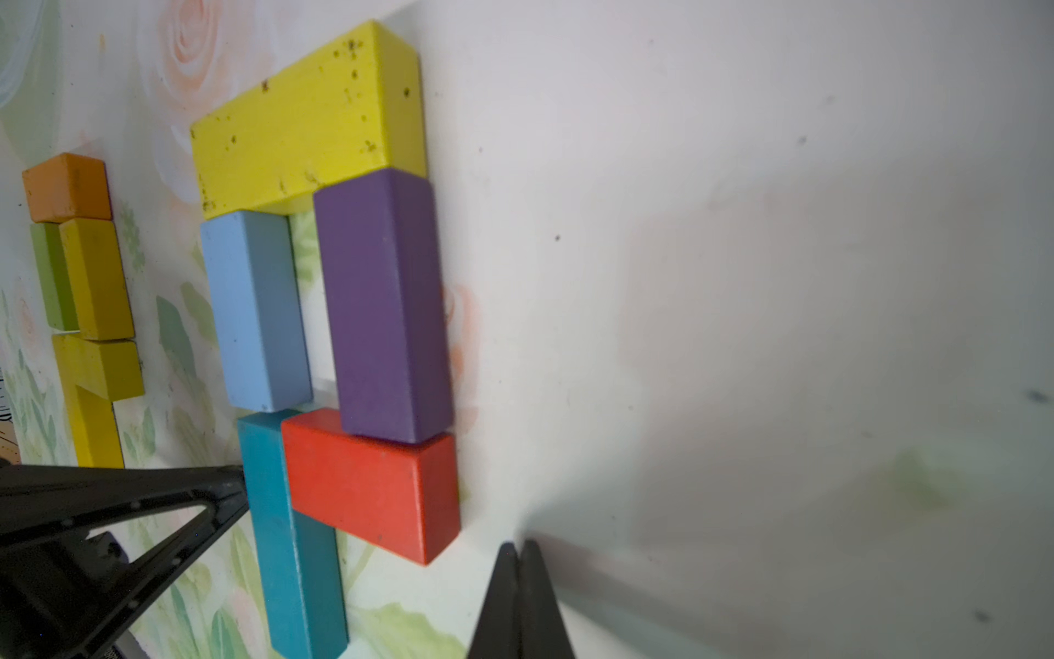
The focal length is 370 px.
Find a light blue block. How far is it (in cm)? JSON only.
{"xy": [247, 248], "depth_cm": 11.8}
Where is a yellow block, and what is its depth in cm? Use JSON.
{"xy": [89, 236], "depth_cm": 19.4}
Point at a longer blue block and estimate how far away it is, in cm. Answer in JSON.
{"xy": [294, 541], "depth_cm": 13.1}
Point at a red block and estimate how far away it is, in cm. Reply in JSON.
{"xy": [379, 488], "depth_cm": 10.1}
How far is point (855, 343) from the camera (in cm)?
6.0
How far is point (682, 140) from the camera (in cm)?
6.8
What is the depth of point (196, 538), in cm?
14.5
